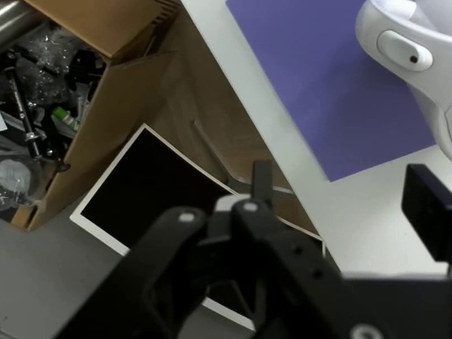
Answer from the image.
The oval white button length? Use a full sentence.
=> Judging from the image, the oval white button is about 3.9 cm long.
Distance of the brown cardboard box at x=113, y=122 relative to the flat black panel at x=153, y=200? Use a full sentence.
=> From the flat black panel to the brown cardboard box it is 25.2 cm.
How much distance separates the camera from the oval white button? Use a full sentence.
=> The camera sees the oval white button at a depth of 26.6 cm.
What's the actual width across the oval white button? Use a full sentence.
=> The true width of the oval white button is 1.7 cm.
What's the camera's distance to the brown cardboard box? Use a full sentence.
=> From the lens, the brown cardboard box is about 98.7 cm away.
